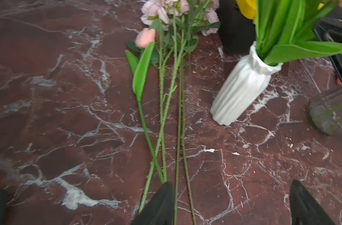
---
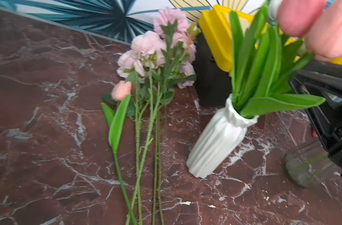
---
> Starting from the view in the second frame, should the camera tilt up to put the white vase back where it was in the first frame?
no
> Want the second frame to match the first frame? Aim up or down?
down
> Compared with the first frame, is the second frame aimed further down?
no
